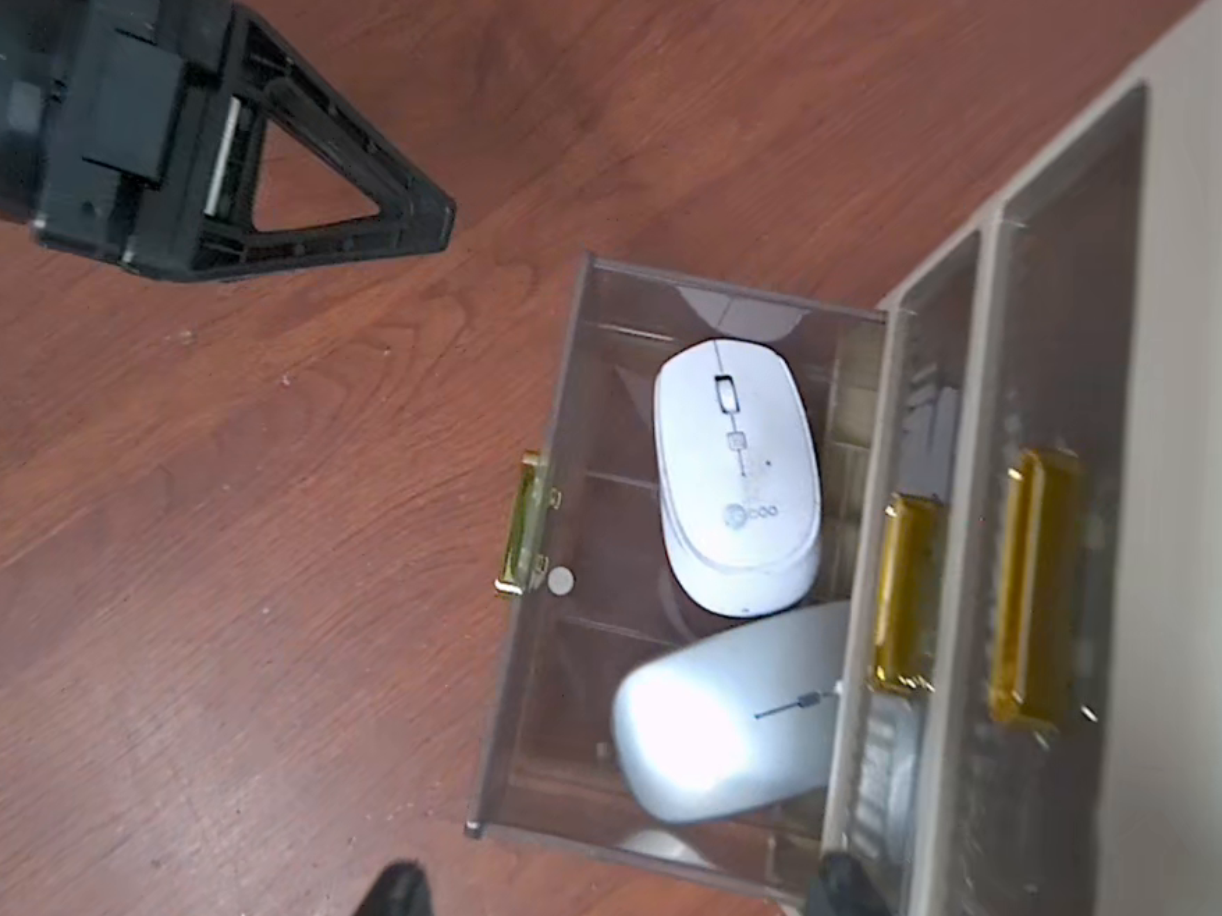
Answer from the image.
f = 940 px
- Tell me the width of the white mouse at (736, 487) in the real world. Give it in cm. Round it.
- I'd say 6 centimeters.
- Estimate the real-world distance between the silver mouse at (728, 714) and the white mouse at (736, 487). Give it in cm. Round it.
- I'd say 8 centimeters.
